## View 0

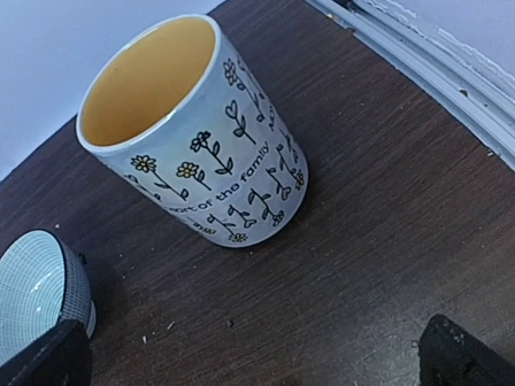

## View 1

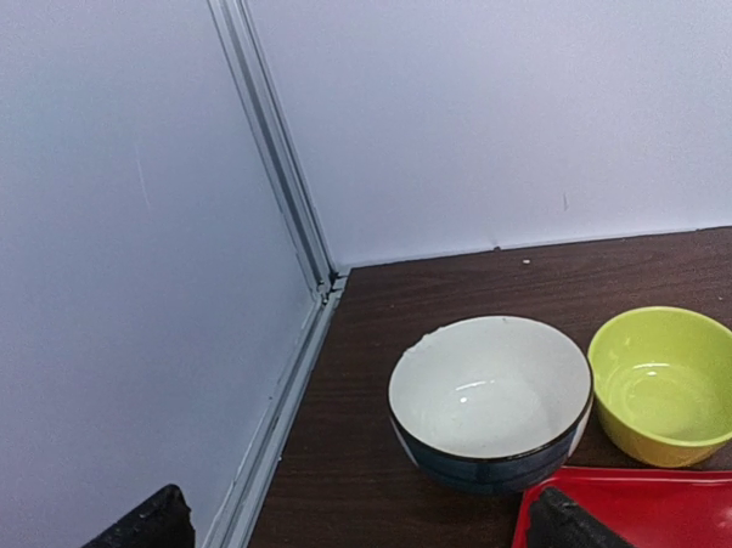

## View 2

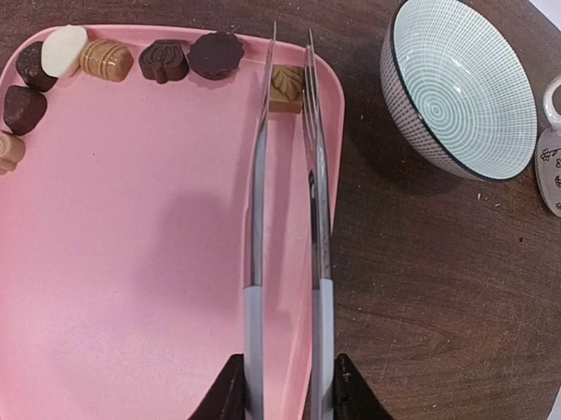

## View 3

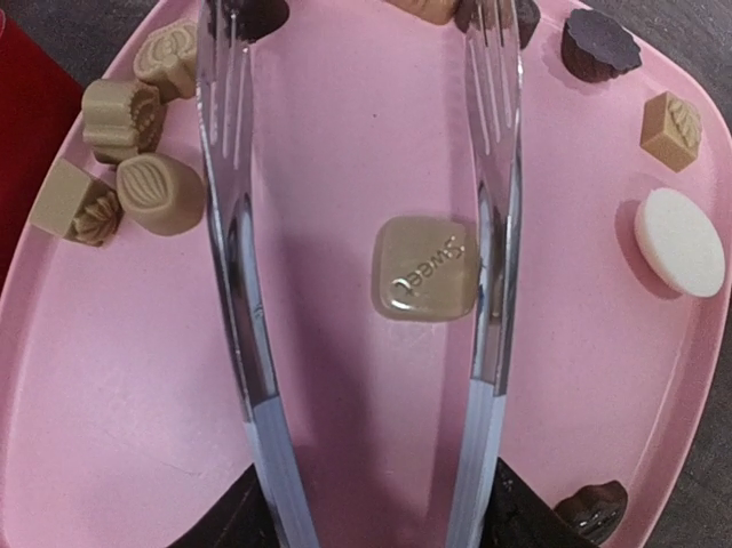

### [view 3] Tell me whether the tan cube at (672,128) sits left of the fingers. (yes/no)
no

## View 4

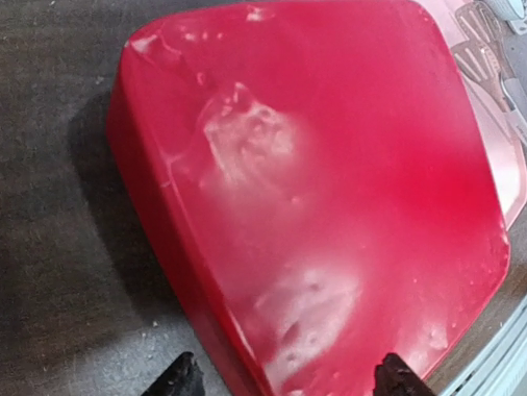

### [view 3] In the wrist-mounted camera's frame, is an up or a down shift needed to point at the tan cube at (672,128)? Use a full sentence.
Pointing the TCP at the tan cube at (672,128) means moving it in the image up.

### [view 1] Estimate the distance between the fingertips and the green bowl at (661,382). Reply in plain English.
Distance from the fingertips to the green bowl at (661,382): 9.8 inches.

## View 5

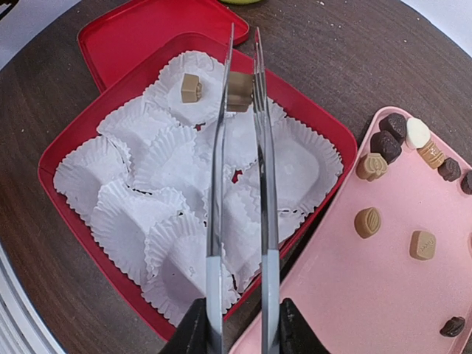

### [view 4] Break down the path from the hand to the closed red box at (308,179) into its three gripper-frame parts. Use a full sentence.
Along the gripper's own axes, the closed red box at (308,179) is offset from the fingertips by 0.2 inches to the right, 1.6 inches up and 1.8 inches forward.

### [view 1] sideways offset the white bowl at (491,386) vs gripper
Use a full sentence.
Relative to the jaws, the side-to-side position of the white bowl at (491,386) is 3.3 inches to the right.

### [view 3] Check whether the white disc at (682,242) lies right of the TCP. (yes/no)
yes

